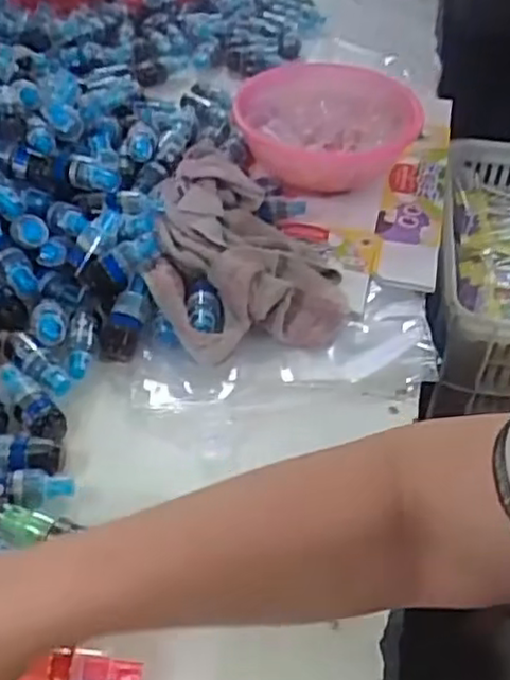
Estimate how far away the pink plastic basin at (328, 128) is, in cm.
88.5
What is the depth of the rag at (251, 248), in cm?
72.4
